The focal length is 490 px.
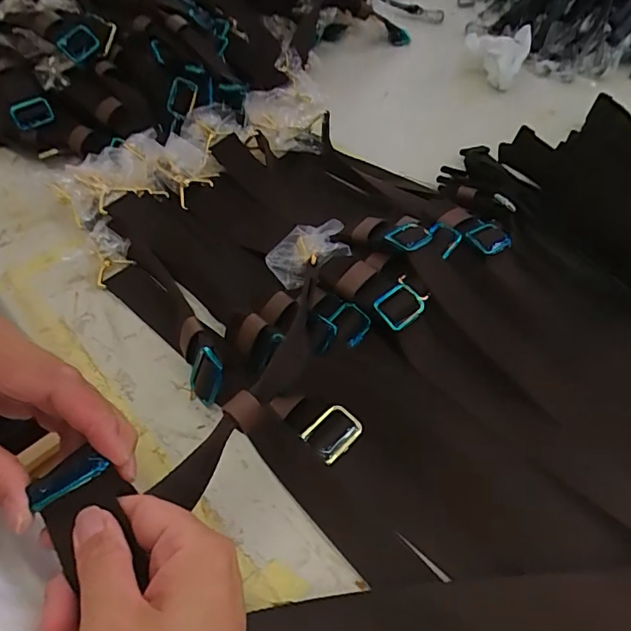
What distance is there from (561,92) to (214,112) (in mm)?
466

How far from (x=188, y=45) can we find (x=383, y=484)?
22.27 inches

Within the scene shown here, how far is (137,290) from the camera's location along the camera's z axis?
475 mm

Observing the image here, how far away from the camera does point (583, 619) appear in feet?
0.917

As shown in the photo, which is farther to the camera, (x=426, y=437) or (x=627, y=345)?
(x=627, y=345)

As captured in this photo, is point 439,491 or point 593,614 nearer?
point 593,614

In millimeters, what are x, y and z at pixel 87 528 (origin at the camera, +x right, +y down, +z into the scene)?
(-111, 103, 238)

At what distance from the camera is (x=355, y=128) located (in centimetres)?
93.0

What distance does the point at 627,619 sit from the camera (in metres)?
0.278

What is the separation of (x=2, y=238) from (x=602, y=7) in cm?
81.9

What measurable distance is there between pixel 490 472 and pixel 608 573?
0.283 feet

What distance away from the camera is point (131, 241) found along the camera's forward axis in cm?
48.9

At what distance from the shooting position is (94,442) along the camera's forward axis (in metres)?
0.251

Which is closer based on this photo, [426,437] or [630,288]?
[426,437]

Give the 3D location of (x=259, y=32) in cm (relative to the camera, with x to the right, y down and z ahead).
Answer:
(-8.6, -43.7, 75.9)

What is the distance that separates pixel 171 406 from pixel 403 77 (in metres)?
0.683

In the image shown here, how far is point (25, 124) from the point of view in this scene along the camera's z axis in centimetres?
60.0

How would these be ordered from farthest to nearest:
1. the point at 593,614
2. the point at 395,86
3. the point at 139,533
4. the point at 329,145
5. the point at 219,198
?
the point at 395,86 → the point at 329,145 → the point at 219,198 → the point at 593,614 → the point at 139,533

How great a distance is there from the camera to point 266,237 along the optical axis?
49.6 centimetres

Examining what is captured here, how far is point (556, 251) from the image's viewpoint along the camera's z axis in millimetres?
488

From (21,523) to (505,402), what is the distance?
32.8cm

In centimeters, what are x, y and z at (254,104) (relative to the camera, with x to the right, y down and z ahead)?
(-7.8, -27.0, 62.9)

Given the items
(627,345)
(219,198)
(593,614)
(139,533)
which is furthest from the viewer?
(219,198)
